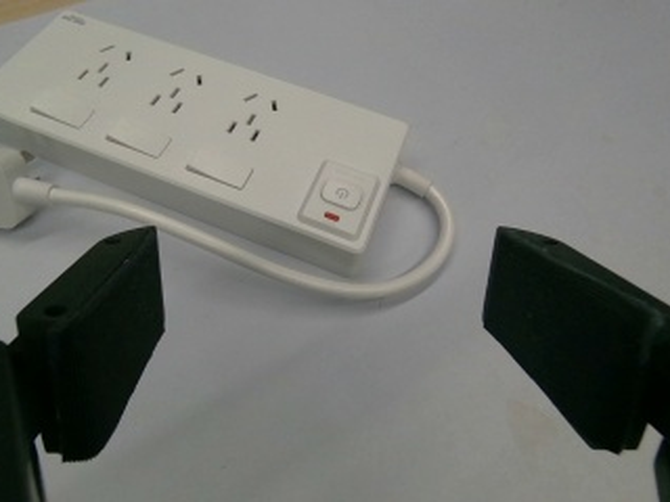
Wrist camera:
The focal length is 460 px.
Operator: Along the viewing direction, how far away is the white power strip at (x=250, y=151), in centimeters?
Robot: It's roughly 22.4 centimeters from the lens.
